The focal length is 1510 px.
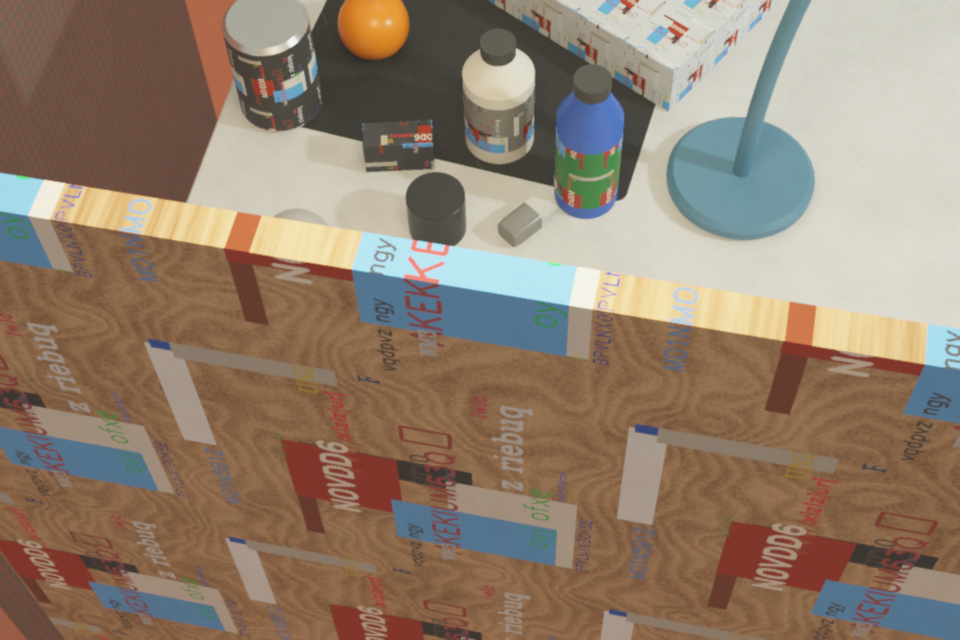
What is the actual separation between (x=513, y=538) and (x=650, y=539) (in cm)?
8.4

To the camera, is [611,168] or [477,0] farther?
[477,0]

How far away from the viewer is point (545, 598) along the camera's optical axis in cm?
93.5

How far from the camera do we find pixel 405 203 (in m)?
1.313

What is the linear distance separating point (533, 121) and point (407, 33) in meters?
0.155

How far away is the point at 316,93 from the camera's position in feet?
4.415

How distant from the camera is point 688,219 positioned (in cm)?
129.0

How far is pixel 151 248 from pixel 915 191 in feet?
2.707

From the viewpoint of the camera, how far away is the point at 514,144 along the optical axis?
1.314m

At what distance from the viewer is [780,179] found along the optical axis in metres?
1.295

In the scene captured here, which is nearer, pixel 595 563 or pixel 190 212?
pixel 190 212

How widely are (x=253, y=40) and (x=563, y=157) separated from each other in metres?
0.279

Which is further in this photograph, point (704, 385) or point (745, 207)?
point (745, 207)

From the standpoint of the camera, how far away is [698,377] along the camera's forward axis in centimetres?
67.1

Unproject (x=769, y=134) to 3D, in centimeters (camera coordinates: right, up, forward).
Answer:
(25.3, 16.2, 132.1)

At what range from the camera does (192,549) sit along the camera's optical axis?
99.3 cm

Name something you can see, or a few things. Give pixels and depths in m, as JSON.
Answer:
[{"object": "can", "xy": [273, 62], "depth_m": 1.274}]

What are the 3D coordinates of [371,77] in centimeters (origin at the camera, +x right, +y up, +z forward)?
(-10.0, 22.3, 138.8)
